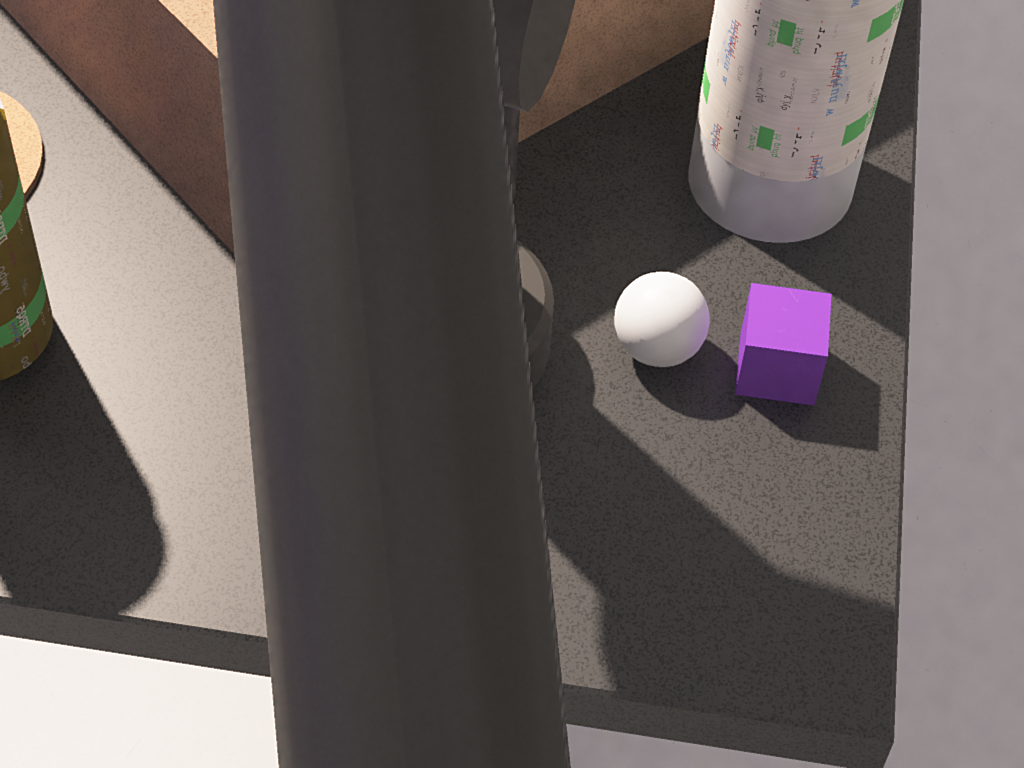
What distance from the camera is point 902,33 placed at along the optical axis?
0.958 m

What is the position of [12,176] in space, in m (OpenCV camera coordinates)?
(-0.190, -0.079, 0.738)

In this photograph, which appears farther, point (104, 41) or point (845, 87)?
point (104, 41)

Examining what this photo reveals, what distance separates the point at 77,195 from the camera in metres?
0.872

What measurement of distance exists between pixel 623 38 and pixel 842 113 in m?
0.134

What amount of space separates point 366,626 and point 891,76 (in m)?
0.669

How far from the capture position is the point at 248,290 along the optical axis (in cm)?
35.2

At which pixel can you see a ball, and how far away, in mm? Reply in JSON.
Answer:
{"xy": [662, 319], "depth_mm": 795}

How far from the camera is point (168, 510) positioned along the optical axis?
0.772 metres

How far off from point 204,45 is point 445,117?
0.438m

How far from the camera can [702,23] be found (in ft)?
3.081

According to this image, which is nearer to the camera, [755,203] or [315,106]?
[315,106]

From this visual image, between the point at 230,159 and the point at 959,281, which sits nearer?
the point at 230,159

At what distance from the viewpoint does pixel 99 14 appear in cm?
84.0

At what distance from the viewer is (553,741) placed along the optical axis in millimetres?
344

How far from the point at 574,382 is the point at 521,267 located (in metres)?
0.054

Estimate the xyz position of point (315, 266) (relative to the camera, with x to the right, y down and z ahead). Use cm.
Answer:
(-3.4, -2.1, 34.0)

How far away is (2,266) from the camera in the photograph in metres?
0.755
